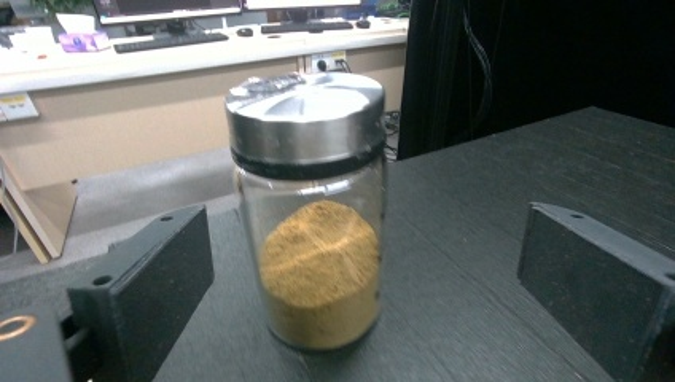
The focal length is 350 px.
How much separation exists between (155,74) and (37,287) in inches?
35.72

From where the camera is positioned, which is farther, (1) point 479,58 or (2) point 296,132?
(1) point 479,58

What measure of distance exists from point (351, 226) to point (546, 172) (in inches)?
9.90

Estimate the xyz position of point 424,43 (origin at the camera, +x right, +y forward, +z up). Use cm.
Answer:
(38.2, 151.8, 65.1)

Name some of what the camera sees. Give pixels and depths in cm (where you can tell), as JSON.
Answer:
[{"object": "glass jar", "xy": [319, 239]}, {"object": "black shelf", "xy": [495, 182], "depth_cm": 29.5}]

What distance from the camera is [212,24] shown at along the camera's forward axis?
1.71m

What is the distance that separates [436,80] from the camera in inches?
58.05

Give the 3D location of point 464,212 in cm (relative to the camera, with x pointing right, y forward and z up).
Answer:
(9.5, 26.0, -1.6)

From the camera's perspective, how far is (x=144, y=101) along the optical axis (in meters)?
1.37

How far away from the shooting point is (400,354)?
0.17m

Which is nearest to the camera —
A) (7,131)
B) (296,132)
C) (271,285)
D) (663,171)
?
(296,132)

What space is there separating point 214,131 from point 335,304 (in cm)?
151.7

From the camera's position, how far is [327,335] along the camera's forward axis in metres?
0.16

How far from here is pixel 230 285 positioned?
0.678ft

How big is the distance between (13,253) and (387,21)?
82.58 inches

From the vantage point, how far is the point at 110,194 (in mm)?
1817

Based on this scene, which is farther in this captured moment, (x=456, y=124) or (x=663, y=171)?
(x=456, y=124)

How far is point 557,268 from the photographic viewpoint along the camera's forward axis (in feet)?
0.27
